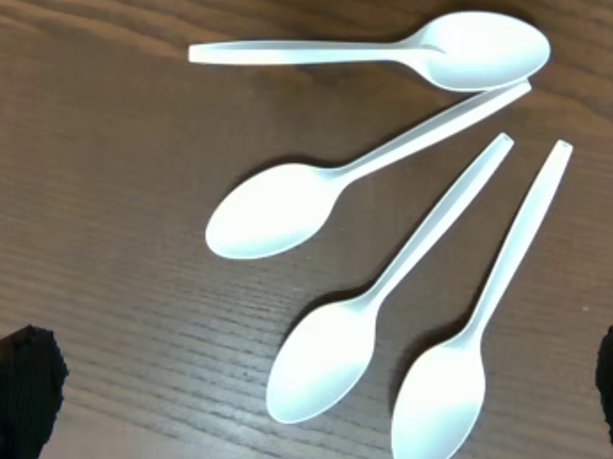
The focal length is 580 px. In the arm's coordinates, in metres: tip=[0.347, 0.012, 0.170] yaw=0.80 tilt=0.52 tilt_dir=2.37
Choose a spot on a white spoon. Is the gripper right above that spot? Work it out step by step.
White spoon: pixel (273, 211)
Where the gripper would land: (321, 249)
Error right in the image: about -0.022 m
Error up in the image: about 0.017 m
Image right, in the arm's axes = (cos(yaw), sin(yaw)) = (cos(0.80), sin(0.80)) = (0.697, 0.717)
Image up, in the arm's axes = (-sin(yaw), cos(yaw)) = (-0.717, 0.697)
Move = error right * image right + error up * image up = -0.022 * (0.697, 0.717) + 0.017 * (-0.717, 0.697) = (-0.028, -0.004) m
Goal = tip + move = (0.347, 0.012) + (-0.028, -0.004) = (0.319, 0.008) m
Distance to move = sqrt((-0.028)^2 + (-0.004)^2) = 0.028 m
Lined up (within 0.02 m)? 0.028 >= 0.02, so no
